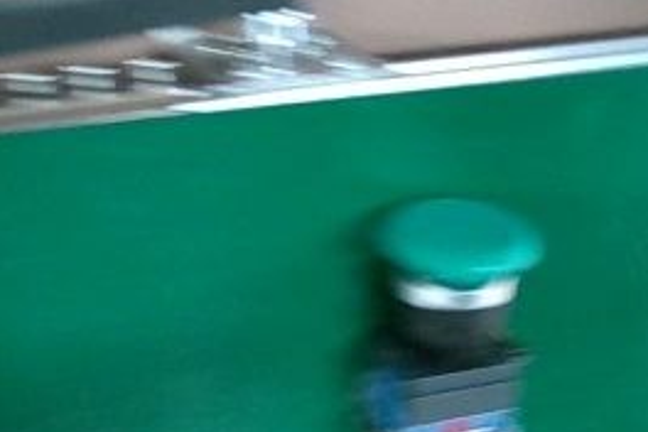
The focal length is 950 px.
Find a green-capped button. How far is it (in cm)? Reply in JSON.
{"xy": [450, 244], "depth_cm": 25.0}
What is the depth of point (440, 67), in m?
0.250
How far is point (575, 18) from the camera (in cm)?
32.9
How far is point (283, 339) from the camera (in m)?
0.261
